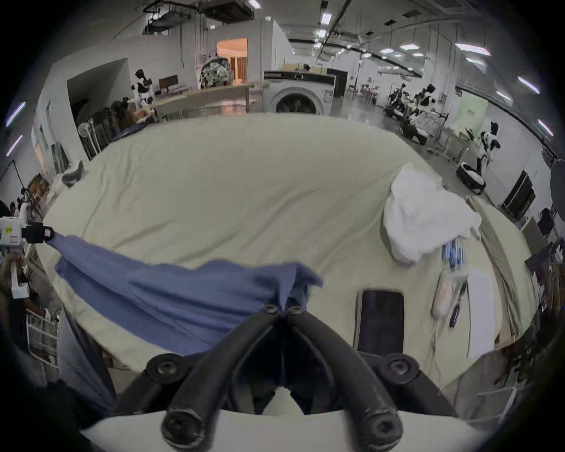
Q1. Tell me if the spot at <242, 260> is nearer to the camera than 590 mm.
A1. Yes

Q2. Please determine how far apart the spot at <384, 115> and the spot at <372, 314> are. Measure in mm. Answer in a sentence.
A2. My estimate is 6990 mm.

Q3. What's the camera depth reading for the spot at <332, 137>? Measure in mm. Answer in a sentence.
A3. It's 572 mm away.

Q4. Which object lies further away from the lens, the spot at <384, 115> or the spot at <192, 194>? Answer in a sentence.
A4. I think the spot at <384, 115>.

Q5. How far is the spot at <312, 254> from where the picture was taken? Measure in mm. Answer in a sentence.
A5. It's 261 mm away.

